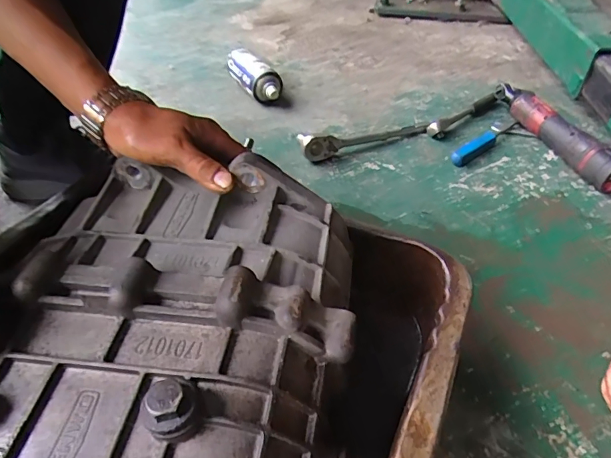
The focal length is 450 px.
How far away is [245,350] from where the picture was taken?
27.3 centimetres

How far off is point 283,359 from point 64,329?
0.466ft

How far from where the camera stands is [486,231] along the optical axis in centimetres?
58.5

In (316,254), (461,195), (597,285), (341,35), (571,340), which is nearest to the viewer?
(316,254)

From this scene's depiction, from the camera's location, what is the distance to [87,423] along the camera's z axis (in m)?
0.25

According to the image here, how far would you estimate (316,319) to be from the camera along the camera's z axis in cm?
29.7

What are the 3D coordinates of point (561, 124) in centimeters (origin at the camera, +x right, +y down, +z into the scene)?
(39.7, -16.2, 68.0)

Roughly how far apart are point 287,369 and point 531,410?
27.0 cm

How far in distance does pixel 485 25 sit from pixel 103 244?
116.3cm

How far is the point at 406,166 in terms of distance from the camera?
0.70m

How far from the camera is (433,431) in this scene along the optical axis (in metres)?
0.29

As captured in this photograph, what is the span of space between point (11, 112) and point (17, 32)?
0.788 feet

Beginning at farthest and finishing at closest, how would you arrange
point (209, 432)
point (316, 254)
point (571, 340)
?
point (571, 340) → point (316, 254) → point (209, 432)

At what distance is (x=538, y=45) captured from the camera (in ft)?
2.84

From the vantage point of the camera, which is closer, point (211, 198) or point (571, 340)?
point (211, 198)

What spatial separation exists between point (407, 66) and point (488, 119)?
0.871 ft

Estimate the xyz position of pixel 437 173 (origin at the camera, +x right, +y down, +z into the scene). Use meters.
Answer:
(0.204, -0.085, 0.686)

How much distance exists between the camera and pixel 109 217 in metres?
0.36

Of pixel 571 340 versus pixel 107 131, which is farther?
pixel 571 340

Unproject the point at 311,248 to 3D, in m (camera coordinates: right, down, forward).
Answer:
(0.005, 0.015, 0.345)

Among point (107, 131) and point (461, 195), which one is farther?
point (461, 195)

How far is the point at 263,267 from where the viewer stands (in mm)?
323

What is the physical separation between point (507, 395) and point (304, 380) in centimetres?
24.6
